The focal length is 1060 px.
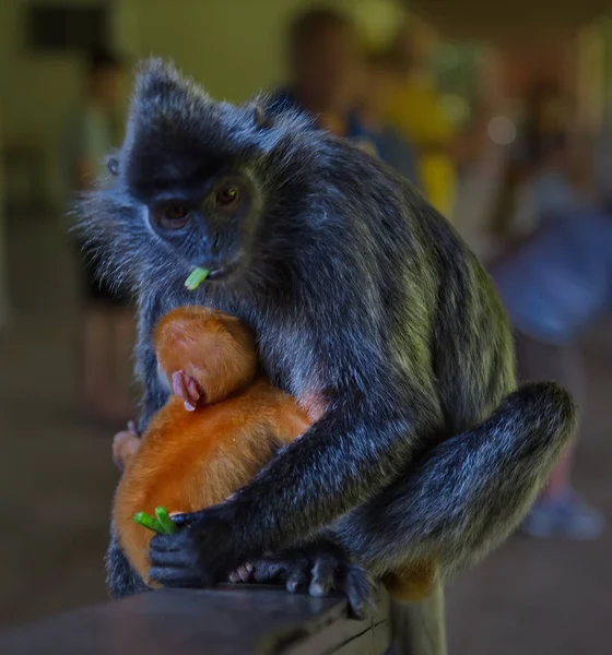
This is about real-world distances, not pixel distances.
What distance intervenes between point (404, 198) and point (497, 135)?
7.48 metres

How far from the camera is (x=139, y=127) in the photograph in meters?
1.64

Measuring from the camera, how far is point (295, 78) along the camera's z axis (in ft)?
13.8

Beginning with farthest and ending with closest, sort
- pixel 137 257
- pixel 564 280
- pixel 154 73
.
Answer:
1. pixel 564 280
2. pixel 137 257
3. pixel 154 73

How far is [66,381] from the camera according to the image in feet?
26.6

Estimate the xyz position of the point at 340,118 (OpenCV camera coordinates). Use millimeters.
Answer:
(118, -715, 3604)

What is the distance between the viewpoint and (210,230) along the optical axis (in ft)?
5.77

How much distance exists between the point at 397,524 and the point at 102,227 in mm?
805

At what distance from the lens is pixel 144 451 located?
5.25ft

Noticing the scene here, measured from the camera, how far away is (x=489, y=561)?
4820 millimetres

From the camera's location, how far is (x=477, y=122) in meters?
8.90

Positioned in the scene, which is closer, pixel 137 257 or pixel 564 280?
pixel 137 257

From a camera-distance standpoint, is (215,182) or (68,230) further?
(68,230)

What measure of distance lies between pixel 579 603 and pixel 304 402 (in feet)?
9.57

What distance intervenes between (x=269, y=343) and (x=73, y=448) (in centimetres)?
470

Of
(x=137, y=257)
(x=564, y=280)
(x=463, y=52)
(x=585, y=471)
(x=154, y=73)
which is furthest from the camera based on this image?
(x=463, y=52)

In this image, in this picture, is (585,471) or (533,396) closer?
(533,396)

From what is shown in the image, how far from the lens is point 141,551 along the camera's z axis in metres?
1.59

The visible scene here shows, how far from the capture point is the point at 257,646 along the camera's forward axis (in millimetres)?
1115

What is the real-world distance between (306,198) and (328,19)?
242cm

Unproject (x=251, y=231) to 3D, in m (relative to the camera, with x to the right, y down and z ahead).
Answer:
(-0.09, -0.16, 1.82)

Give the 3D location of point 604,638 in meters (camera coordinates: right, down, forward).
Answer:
(1.11, 1.16, 3.92)

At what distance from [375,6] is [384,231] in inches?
539
